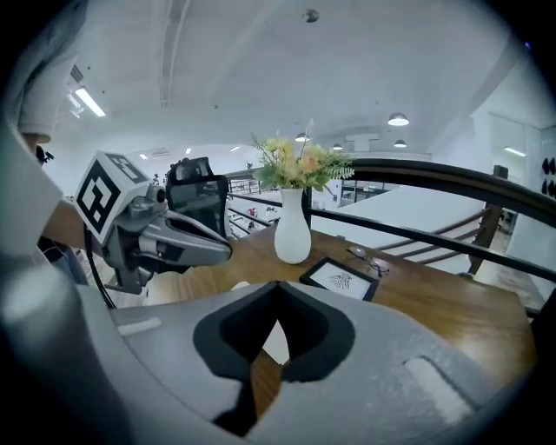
The estimated depth of the spot at [175, 138] from the camera is 320 cm.
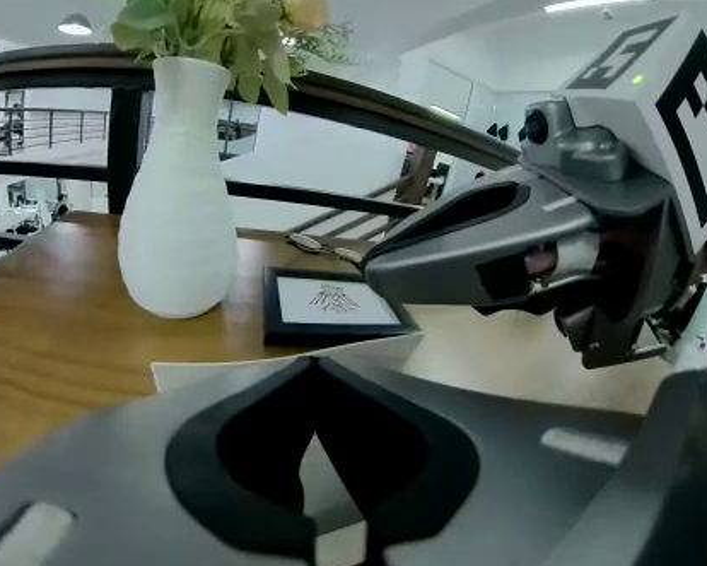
The estimated depth of the spot at [456, 168] from the camera is 354 cm.
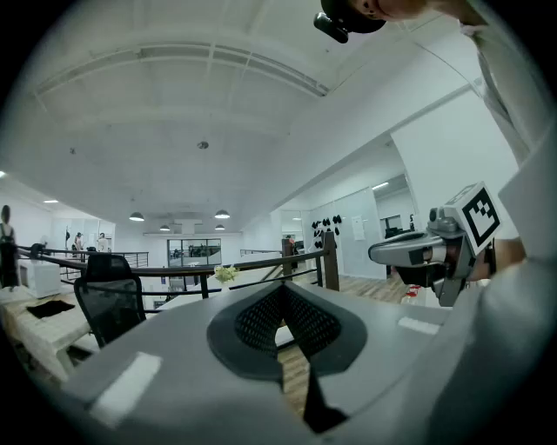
The estimated depth of the spot at [342, 253] from the camera is 364 cm.
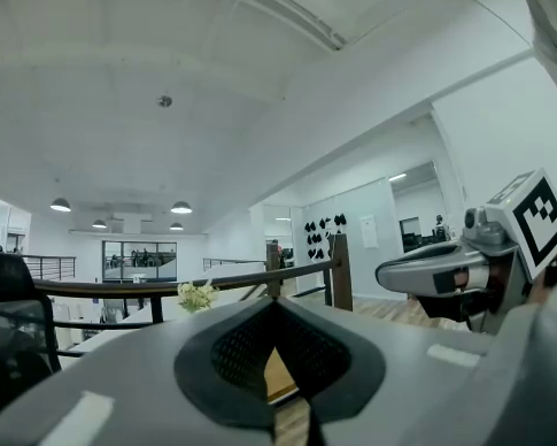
The estimated depth of the spot at [276, 184] from the camera is 250 cm.
